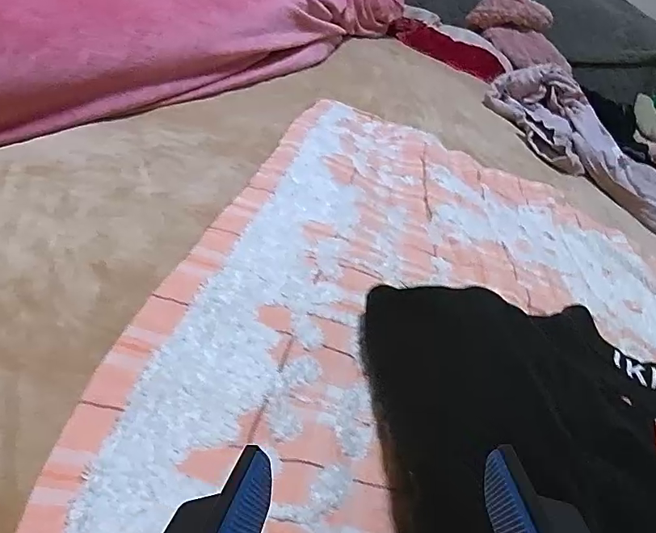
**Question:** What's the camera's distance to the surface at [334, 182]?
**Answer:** Looks like 0.445 metres.

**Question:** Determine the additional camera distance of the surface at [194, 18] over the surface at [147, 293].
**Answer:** 0.259 metres farther.

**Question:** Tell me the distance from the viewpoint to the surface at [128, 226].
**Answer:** Its depth is about 0.298 metres.

